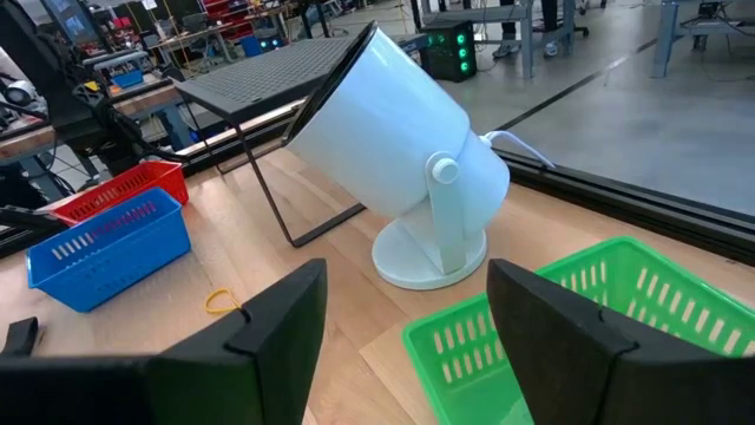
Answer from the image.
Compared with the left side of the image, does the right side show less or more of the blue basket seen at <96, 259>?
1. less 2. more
1.
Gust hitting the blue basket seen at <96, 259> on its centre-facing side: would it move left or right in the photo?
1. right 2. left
2.
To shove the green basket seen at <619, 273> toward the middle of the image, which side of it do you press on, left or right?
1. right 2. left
1.
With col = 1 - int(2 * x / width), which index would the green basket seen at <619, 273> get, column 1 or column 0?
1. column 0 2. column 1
1.
